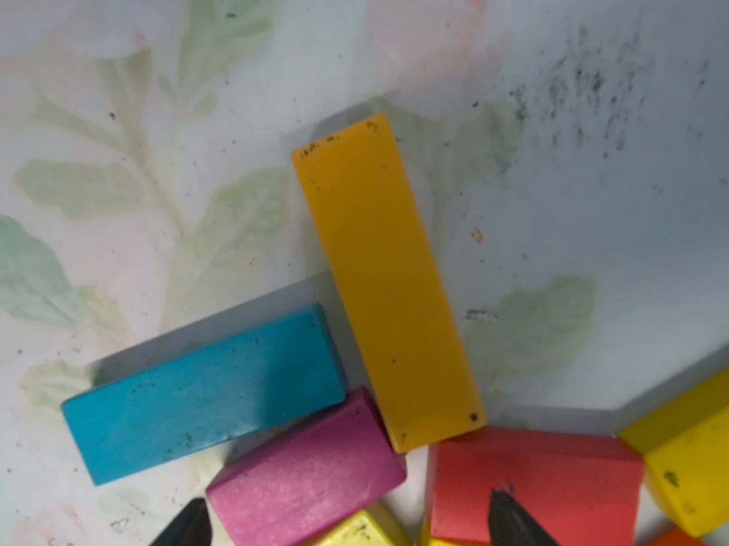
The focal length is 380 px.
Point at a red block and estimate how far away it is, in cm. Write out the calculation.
Location: (535, 486)
Edge pixels: (426, 479), (639, 498)
Size in pixels = sqrt((639 - 426)^2 + (498 - 479)^2) = 214 px
True size ≈ 6.4 cm
Depth = focal length * true size / size in pixels = 380 * 6.4 / 214 = 11.4 cm
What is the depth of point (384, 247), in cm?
10.8
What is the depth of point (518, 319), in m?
0.123
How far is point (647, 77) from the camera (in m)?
0.111
